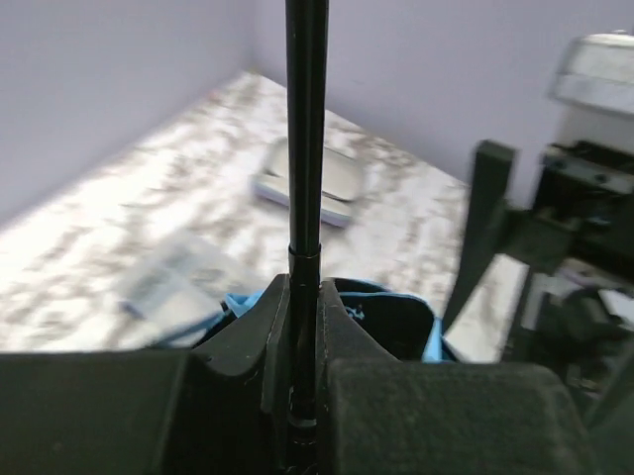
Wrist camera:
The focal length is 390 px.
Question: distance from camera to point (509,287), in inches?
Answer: Around 26.5 inches.

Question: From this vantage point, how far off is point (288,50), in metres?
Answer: Around 0.083 metres.

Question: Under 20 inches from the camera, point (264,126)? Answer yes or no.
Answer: No.

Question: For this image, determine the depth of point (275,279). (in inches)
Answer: Its depth is about 5.5 inches.

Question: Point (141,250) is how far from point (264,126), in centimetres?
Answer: I get 36.5 centimetres.

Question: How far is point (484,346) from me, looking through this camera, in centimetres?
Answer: It's about 59.6 centimetres away.

